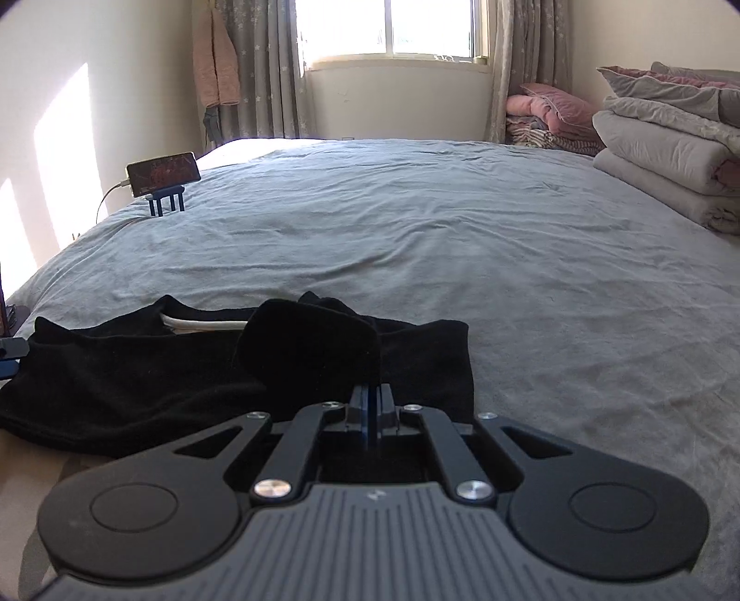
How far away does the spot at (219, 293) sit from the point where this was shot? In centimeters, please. ~31.7 centimeters
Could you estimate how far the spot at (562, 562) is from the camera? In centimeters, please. ~3.5 centimeters
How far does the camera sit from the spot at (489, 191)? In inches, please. ~24.7 inches
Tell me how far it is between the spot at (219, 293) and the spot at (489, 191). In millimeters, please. ~537 millimeters
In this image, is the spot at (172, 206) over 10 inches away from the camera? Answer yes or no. Yes
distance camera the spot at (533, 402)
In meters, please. ~0.201 meters
